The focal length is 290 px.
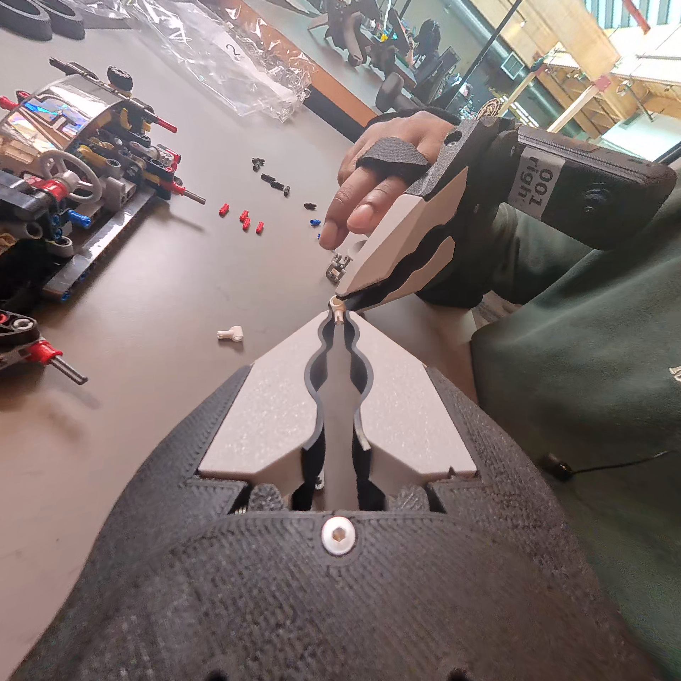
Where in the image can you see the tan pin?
(337, 308)

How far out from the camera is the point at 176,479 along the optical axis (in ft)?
0.205

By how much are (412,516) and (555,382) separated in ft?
0.916

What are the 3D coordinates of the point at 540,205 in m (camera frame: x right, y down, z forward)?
(0.134, -0.090, 0.191)

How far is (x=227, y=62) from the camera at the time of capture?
1.344ft

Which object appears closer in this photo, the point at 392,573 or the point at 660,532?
the point at 392,573

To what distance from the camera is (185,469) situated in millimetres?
64

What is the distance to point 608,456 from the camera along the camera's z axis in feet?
0.695

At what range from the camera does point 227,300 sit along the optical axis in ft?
0.677

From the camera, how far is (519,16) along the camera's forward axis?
4.070m

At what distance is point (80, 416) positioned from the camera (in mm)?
128

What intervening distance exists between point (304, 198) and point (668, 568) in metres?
0.431

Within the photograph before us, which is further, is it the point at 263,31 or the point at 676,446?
the point at 263,31

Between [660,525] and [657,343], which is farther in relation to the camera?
[657,343]

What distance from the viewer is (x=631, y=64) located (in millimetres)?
4170

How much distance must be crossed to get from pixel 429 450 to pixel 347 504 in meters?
0.124

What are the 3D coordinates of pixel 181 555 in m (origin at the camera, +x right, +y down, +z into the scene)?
(-0.027, 0.036, 0.048)

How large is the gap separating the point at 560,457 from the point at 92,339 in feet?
1.086
